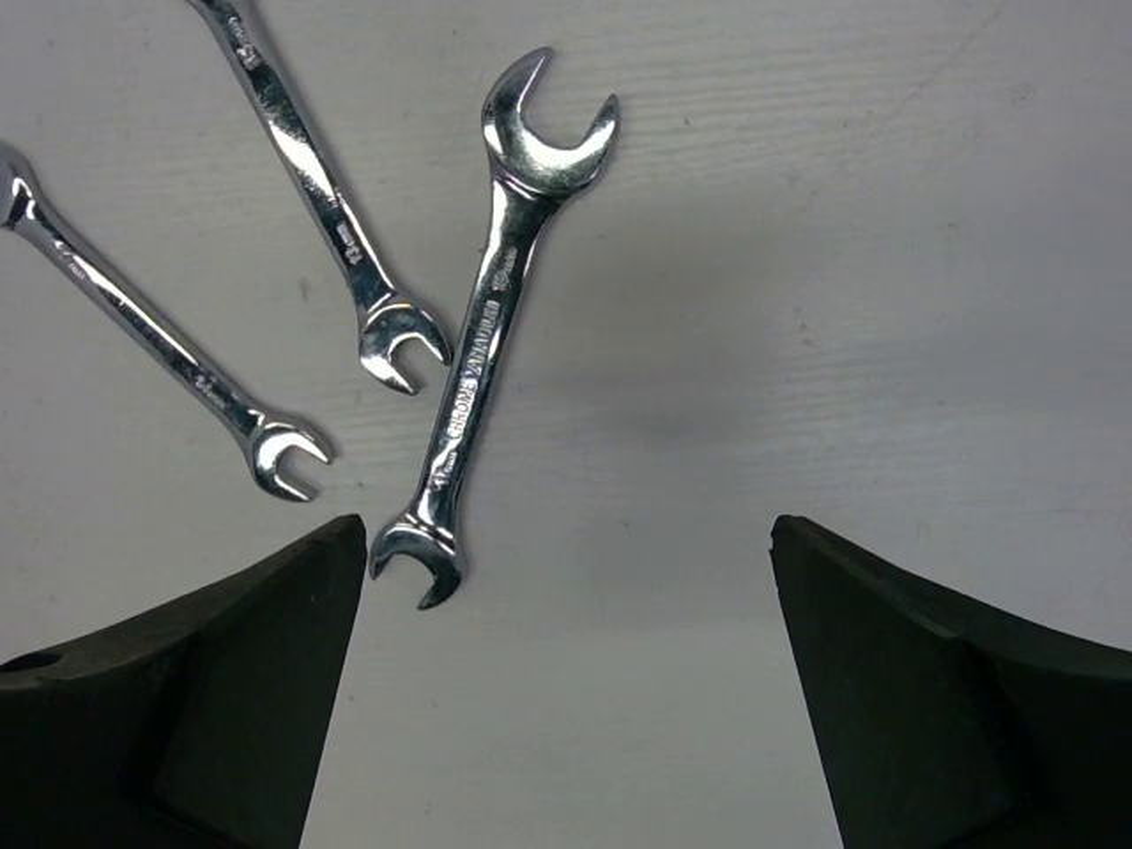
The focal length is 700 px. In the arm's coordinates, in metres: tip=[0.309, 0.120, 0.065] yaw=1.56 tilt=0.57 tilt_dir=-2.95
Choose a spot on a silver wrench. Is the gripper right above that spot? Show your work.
Silver wrench: at (391, 319)
Going straight down, the gripper lands at: (598, 431)
Error right in the image ≈ -0.064 m
Error up in the image ≈ 0.036 m
Image right, in the arm's axes = (cos(yaw), sin(yaw)) = (cos(1.56), sin(1.56)) = (0.011, 1.000)
Image up, in the arm's axes = (-sin(yaw), cos(yaw)) = (-1.000, 0.011)
Move = error right × image right + error up × image up = -0.064 × (0.011, 1.000) + 0.036 × (-1.000, 0.011) = (-0.037, -0.064) m
New position = tip + move = (0.309, 0.120) + (-0.037, -0.064) = (0.272, 0.056) m
Distance to move = √((-0.037)² + (-0.064)²) = 0.074 m
Lined up (within 0.02 m)? 0.074 ≥ 0.02, so no
